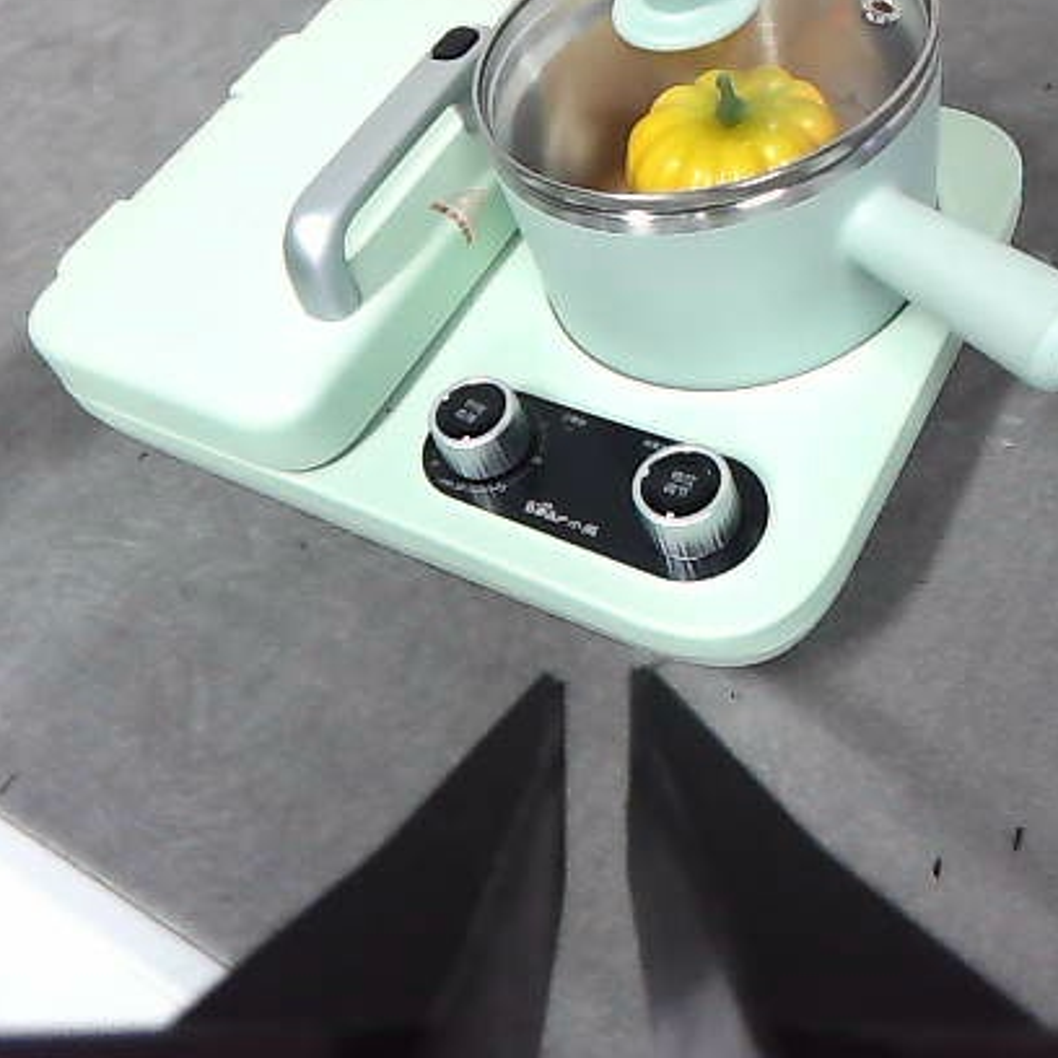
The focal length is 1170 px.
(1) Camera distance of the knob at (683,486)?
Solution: 14.8 inches
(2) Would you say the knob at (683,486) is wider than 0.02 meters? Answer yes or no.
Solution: yes
